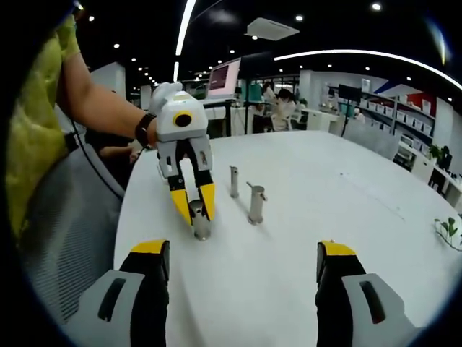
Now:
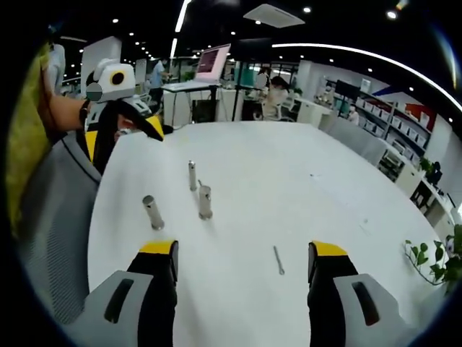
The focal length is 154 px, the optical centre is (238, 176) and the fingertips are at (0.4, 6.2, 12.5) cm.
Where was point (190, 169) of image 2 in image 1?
[232, 174]
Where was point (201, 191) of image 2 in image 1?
[253, 192]
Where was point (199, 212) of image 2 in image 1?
[248, 216]
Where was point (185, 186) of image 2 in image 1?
[223, 194]
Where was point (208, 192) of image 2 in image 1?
[262, 192]
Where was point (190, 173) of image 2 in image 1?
[233, 178]
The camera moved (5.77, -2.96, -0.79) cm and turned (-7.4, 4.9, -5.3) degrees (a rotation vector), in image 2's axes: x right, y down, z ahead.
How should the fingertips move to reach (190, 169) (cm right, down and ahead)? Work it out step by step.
In image 1: (232, 174)
Lens distortion: small
With the camera's turn undone = (232, 174) rotated by (7.4, -4.9, 5.3) degrees = (220, 153)
Disparity in x = 220 - 190 = 30 px
Pixels from centre = 220 - 238 = -18 px
Depth = (focal length × move right - pixels from centre × move ahead) / disparity = (154 × 5.77 - (-18) × (-0.79)) / 30 = (888.58 - 14.22) / 30 = 874.36 / 30 = 29.1 cm
Right of the camera ≈ -9.5 cm
Down from the camera ≈ -1.3 cm
From the fingertips = (right, down, depth) - fingertips = (-9.5, -1.3, 29.1) - (0.4, 6.2, 12.5) = (-9.9, -7.5, 16.6) cm
If I closed now, would that point be between the fingertips? no
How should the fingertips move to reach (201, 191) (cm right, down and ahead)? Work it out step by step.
In image 1: (253, 192)
Lens distortion: small
With the camera's turn undone = (253, 192) rotated by (7.4, -4.9, 5.3) degrees = (239, 173)
Disparity in x = 239 - 201 = 38 px
Pixels from centre = 239 - 238 = 1 px
Depth = (focal length × move right - pixels from centre × move ahead) / disparity = (154 × 5.77 - 1 × (-0.79)) / 38 = (888.58 - (-0.79)) / 38 = 889.37 / 38 = 23.4 cm
Right of the camera ≈ -5.8 cm
Down from the camera ≈ 2.5 cm
From the fingertips = (right, down, depth) - fingertips = (-5.8, 2.5, 23.4) - (0.4, 6.2, 12.5) = (-6.2, -3.7, 10.9) cm
If I closed now, would that point be between the fingertips? no
